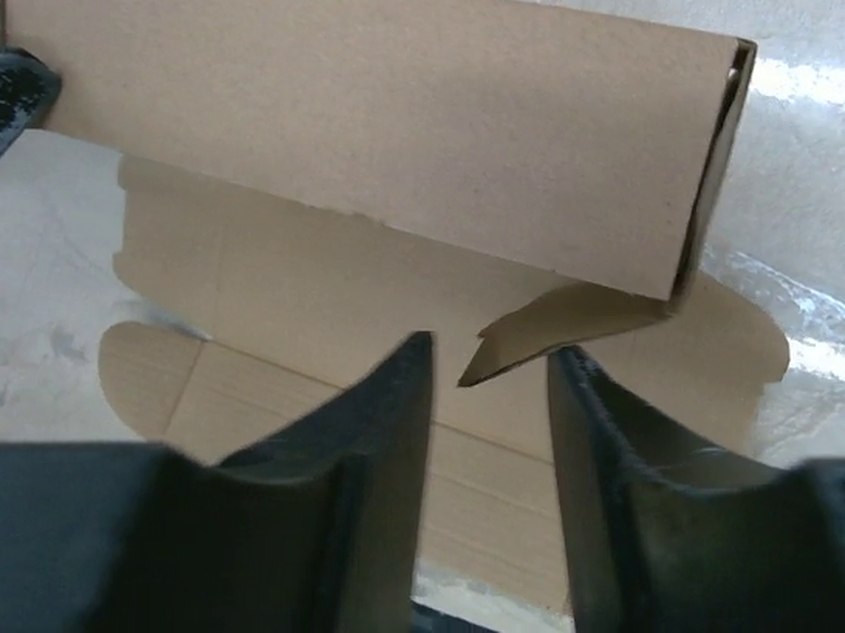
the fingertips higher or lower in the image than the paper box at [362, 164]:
lower
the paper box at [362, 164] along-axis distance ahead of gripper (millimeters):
16
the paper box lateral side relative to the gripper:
left
